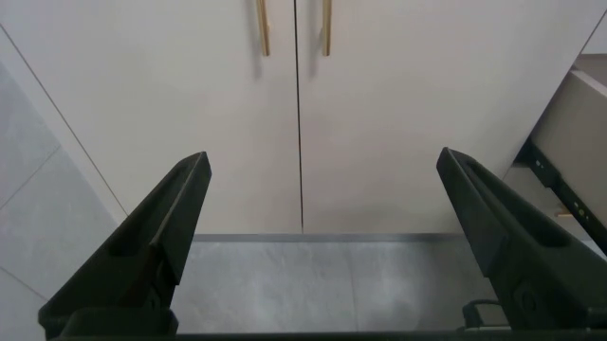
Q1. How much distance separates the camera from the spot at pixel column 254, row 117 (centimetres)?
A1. 50.6 cm

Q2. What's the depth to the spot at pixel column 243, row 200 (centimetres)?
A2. 66.4 cm

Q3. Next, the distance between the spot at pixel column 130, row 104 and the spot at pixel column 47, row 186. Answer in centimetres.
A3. 21.5 cm

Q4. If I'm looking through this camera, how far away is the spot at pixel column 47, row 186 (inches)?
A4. 20.4 in

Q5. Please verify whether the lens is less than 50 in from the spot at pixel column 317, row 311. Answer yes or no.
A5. yes

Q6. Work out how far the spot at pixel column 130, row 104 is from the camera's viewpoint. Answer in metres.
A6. 0.484 m

